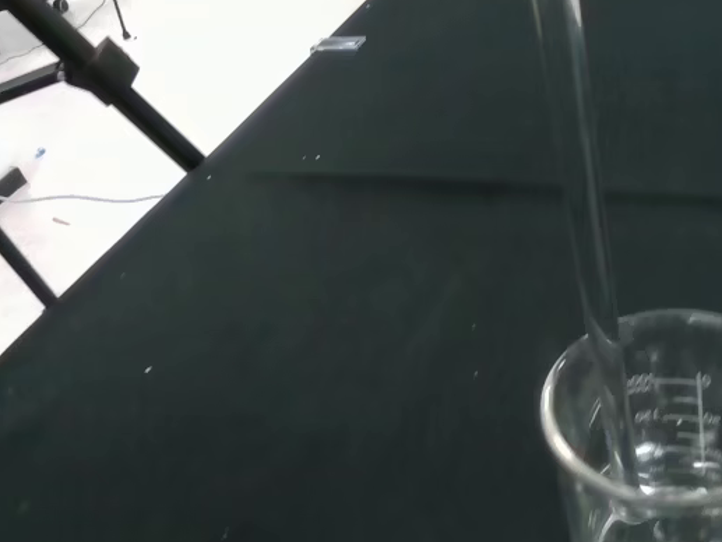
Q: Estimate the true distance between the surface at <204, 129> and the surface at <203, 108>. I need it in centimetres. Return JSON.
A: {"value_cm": 12.9}
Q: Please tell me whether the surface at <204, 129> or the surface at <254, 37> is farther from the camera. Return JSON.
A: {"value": "surface at <254, 37>"}
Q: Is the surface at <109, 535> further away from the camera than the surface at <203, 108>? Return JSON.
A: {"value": false}
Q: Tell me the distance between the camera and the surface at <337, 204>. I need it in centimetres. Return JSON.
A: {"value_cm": 52.4}
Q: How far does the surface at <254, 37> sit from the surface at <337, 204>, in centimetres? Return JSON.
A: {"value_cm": 233.9}
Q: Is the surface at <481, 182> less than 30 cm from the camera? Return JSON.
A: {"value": false}
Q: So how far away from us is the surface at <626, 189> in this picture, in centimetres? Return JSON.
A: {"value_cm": 45.9}
